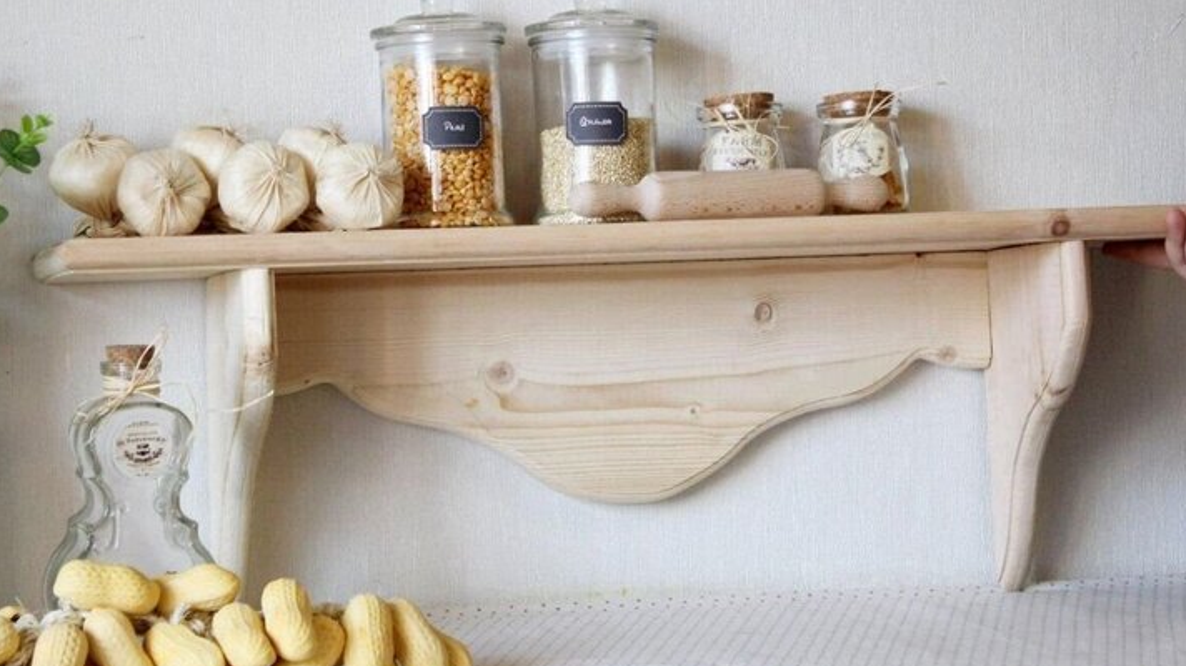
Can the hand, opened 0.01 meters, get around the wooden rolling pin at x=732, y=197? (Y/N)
N
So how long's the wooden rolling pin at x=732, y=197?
~0.20 meters
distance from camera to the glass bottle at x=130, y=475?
~1.56 meters
